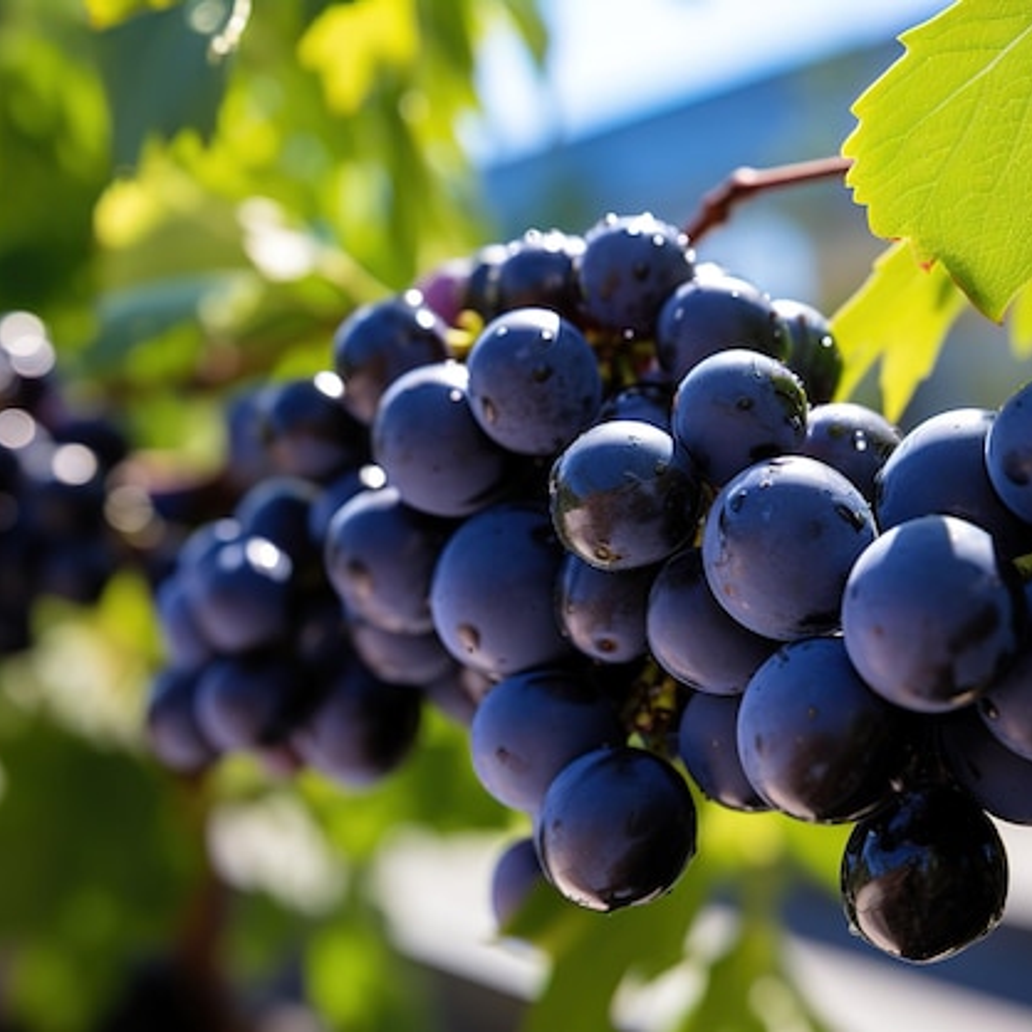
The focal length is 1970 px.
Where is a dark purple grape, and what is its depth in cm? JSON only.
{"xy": [931, 612], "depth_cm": 16.6}
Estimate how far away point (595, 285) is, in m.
0.221
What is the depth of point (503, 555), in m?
0.211
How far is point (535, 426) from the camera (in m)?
0.209
